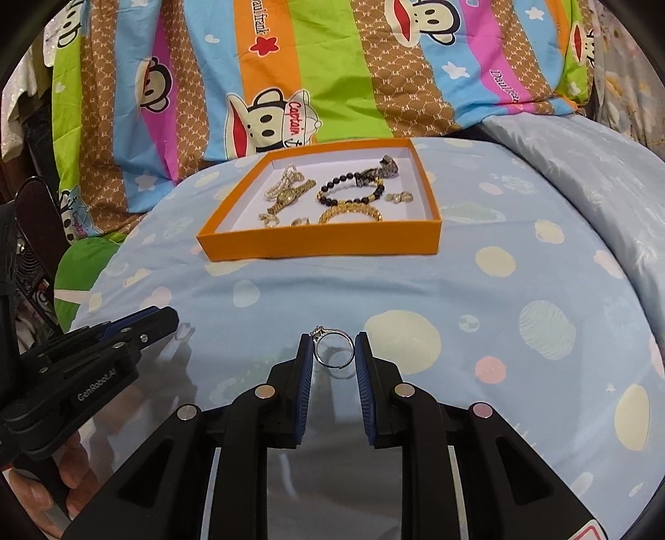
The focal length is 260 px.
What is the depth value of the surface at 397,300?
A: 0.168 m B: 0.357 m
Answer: A: 0.168 m
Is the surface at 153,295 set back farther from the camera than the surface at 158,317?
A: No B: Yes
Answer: B: Yes
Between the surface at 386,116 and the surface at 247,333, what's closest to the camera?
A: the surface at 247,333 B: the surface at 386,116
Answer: A: the surface at 247,333
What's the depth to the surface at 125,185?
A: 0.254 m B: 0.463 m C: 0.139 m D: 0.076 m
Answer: B: 0.463 m
